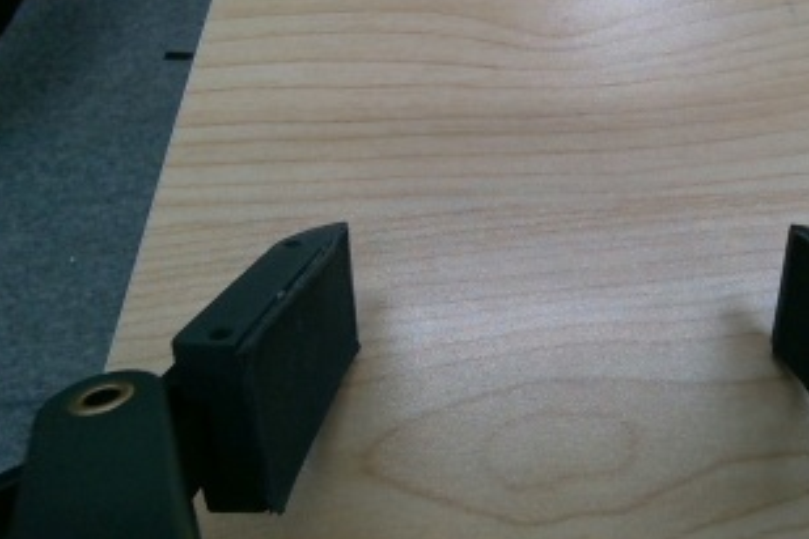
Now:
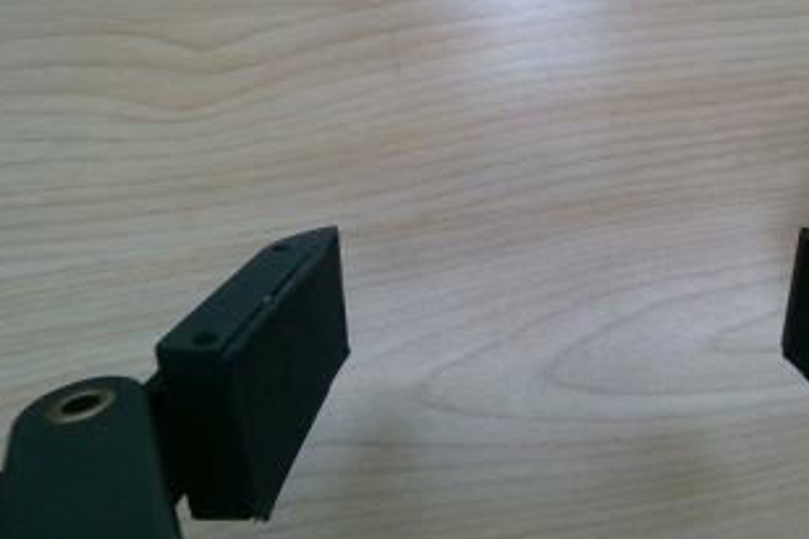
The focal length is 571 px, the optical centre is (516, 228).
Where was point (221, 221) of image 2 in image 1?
[636, 168]
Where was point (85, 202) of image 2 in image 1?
[476, 134]
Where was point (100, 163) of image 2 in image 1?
[482, 91]
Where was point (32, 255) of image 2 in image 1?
[434, 189]
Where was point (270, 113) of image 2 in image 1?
[658, 48]
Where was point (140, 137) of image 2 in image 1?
[517, 65]
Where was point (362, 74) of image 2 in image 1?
[750, 10]
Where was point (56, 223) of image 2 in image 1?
[450, 156]
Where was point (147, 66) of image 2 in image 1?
out of view
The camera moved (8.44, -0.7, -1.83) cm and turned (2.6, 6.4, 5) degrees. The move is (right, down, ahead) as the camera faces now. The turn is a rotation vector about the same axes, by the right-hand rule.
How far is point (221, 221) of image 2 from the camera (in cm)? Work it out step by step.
Same point in image 1: (636, 168)
Lens distortion: small
With the camera's turn undone = (636, 168) rotated by (-2.6, -6.4, -5) degrees = (566, 188)
Parallax in x = 566 - 221 = 345 px
Pixels from centre = 566 - 516 = 50 px
Depth = (focal length * move right - pixels from centre * move ahead) / parallax = (571 * 8.44 - 50 * (-1.83)) / 345 = (4819.24 - (-91.5)) / 345 = 4910.74 / 345 = 14.2 cm
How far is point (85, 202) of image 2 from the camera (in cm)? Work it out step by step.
Same point in image 1: (476, 134)
Lens distortion: small
With the camera's turn undone = (476, 134) rotated by (-2.6, -6.4, -5) degrees = (405, 166)
Parallax in x = 405 - 85 = 320 px
Pixels from centre = 405 - 516 = -111 px
Depth = (focal length * move right - pixels from centre * move ahead) / parallax = (571 * 8.44 - (-111) * (-1.83)) / 320 = (4819.24 - 203.13) / 320 = 4616.11 / 320 = 14.4 cm
